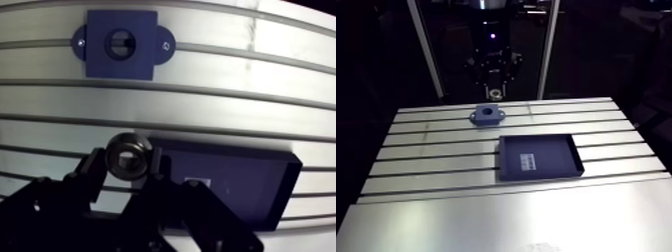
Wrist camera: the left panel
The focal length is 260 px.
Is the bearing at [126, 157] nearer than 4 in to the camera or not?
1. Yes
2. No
2
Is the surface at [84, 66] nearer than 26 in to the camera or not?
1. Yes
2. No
1
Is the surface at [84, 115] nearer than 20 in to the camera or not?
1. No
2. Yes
2
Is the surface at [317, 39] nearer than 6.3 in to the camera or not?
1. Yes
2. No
2
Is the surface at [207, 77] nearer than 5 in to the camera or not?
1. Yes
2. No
2
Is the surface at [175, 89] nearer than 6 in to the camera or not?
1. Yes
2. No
2
